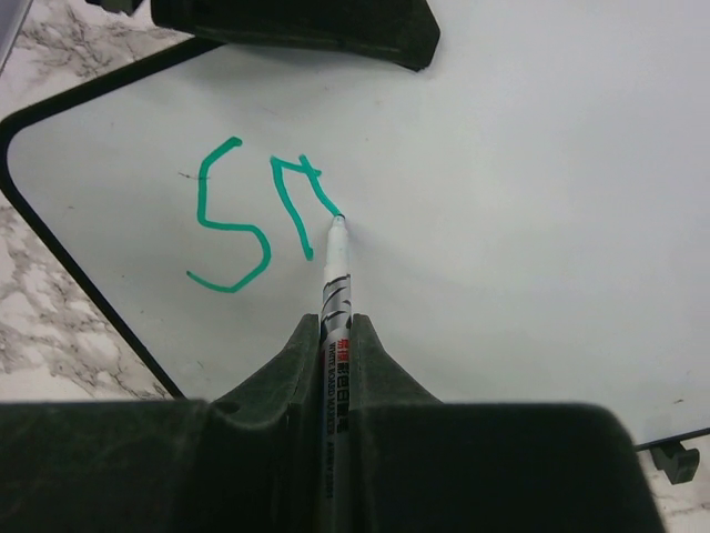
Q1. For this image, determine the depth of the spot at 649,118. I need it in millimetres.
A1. 167 mm

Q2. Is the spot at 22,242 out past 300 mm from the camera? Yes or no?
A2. yes

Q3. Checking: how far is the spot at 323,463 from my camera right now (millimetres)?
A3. 94 mm

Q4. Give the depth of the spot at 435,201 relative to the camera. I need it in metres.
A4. 0.176 m

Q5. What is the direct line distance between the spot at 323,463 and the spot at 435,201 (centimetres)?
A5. 11.4 cm

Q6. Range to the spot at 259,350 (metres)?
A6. 0.209 m

